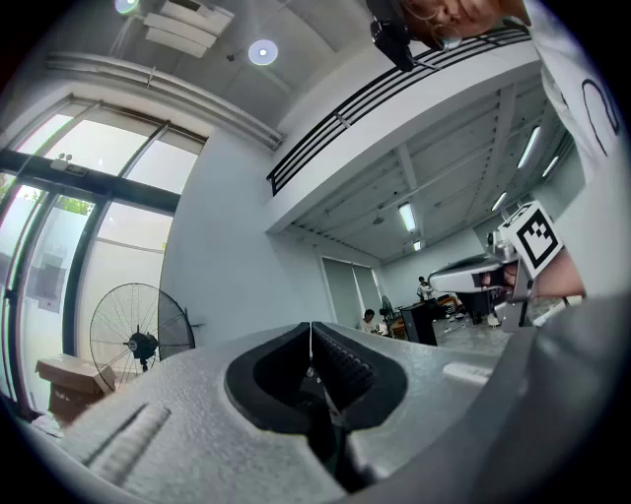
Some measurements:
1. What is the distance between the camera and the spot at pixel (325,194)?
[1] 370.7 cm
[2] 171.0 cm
[2] 171.0 cm
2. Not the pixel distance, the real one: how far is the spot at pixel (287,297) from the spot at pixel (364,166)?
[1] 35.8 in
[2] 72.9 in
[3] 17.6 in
[2] 72.9 in
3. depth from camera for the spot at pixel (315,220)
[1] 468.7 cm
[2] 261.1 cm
[2] 261.1 cm
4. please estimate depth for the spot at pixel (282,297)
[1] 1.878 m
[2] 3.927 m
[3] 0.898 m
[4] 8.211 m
[1] 1.878 m
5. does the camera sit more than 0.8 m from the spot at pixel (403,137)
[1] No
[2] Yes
[2] Yes
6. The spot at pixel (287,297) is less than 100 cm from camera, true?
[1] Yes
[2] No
[2] No
